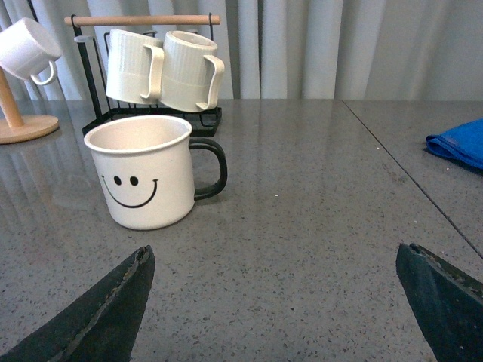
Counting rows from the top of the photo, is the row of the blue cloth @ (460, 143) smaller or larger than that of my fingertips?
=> smaller
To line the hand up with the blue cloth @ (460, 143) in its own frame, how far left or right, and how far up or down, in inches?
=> 11.2 in to the right; 3.2 in down
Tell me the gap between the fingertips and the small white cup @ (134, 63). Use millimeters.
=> 421 mm
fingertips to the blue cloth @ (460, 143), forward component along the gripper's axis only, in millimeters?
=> 297 mm
